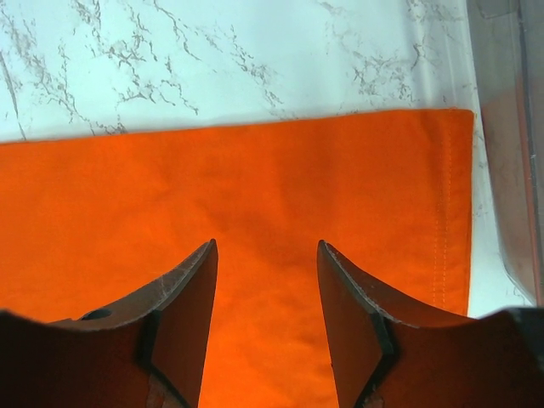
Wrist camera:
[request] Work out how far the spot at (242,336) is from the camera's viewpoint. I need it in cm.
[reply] 23.4 cm
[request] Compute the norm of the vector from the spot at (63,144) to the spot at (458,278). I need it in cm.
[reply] 27.9 cm
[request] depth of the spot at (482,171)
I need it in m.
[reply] 0.202 m
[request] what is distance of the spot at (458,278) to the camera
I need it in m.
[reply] 0.213 m
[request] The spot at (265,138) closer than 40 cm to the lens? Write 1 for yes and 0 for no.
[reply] 1
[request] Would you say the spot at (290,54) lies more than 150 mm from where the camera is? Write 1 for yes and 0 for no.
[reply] 1
